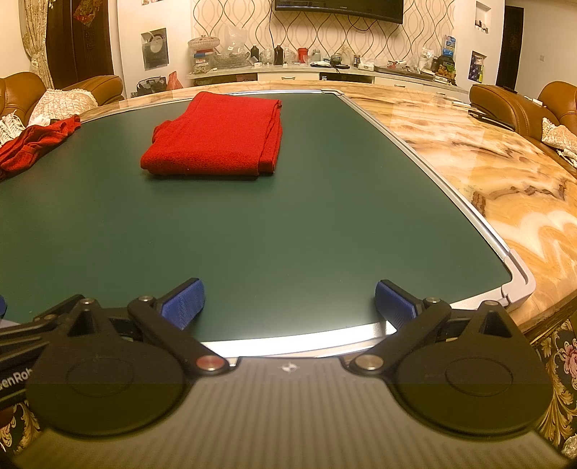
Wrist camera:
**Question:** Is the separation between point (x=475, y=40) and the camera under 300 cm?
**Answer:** yes

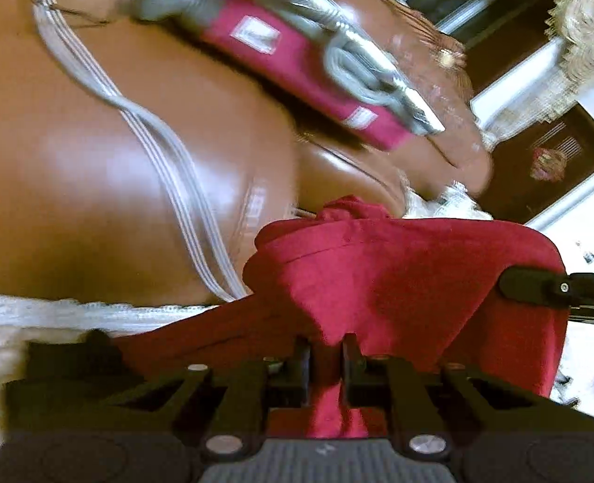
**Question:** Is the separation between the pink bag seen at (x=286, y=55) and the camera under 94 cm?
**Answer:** yes

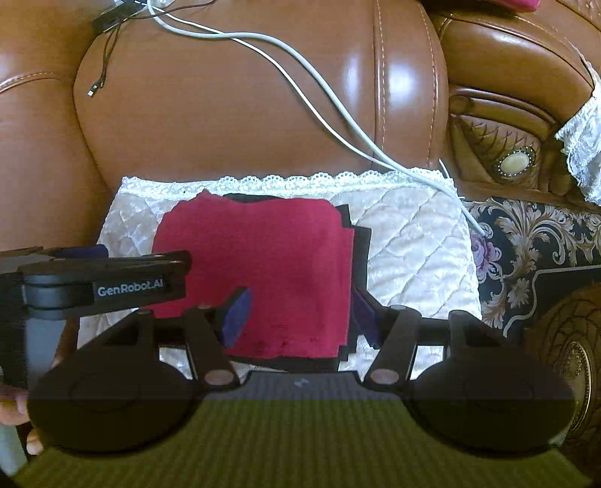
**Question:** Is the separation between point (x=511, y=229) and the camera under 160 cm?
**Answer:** yes

